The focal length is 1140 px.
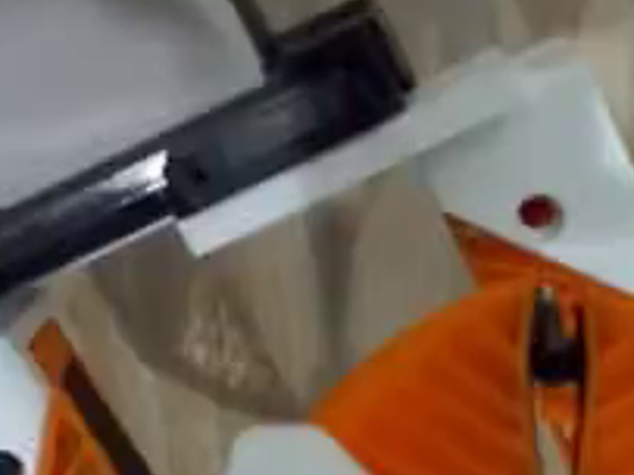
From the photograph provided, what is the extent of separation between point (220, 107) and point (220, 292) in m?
0.219

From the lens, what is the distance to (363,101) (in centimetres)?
22.2

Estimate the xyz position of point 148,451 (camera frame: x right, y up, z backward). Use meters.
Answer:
(-0.063, -0.083, -0.455)

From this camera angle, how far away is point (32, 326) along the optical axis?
0.266 m

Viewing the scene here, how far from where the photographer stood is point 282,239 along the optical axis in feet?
1.411

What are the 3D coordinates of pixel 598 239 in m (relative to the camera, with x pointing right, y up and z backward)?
(0.060, 0.000, -0.240)

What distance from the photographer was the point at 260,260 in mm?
433

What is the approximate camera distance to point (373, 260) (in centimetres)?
42.9

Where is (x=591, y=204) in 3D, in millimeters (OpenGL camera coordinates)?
(58, 7, -236)

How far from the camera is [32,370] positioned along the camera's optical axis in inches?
10.17

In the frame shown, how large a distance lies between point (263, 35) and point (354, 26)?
0.91 inches

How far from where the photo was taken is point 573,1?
399mm

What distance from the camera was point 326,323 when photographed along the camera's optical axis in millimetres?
436

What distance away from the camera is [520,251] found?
0.803 ft
